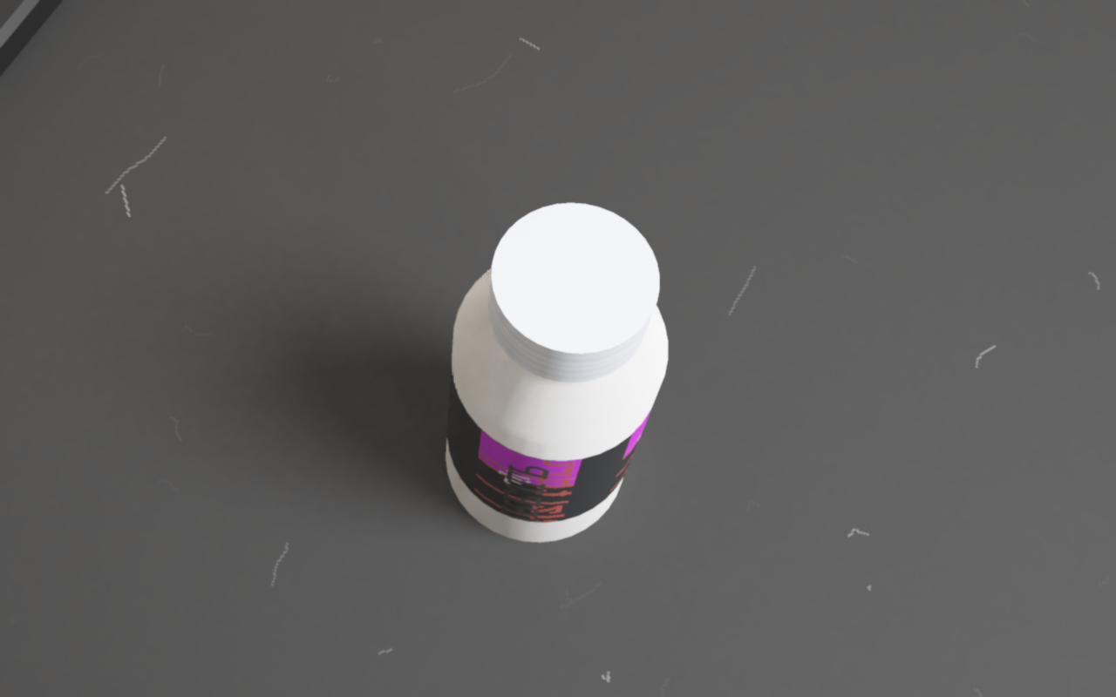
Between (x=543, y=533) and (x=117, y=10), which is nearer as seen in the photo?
(x=543, y=533)

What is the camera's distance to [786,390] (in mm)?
350

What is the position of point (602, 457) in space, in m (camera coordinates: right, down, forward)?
(0.009, 0.022, 0.283)

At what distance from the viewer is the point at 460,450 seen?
30.3 cm

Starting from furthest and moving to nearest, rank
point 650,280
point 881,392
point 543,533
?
1. point 881,392
2. point 543,533
3. point 650,280

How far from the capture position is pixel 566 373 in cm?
25.5

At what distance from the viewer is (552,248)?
0.838 feet

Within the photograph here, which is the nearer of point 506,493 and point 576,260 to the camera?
point 576,260

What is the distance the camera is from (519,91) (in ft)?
1.245

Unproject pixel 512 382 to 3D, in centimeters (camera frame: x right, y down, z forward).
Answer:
(-0.8, 0.6, 26.4)

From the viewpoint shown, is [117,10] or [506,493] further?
[117,10]

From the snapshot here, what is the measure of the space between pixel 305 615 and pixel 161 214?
109 millimetres

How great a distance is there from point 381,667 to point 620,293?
0.366ft

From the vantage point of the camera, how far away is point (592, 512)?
320 millimetres

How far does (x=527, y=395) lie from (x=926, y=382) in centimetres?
13.3

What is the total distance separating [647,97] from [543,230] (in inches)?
5.37

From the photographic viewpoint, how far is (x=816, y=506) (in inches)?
13.31

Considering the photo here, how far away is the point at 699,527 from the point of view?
1.093 ft

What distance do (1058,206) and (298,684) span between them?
0.231m

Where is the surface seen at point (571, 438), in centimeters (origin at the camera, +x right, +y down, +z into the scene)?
(0.3, 1.7, 27.0)

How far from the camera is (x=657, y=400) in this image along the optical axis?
34.6 cm

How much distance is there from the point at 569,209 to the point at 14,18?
7.17 inches

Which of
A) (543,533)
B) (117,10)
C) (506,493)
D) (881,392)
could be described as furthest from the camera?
(117,10)
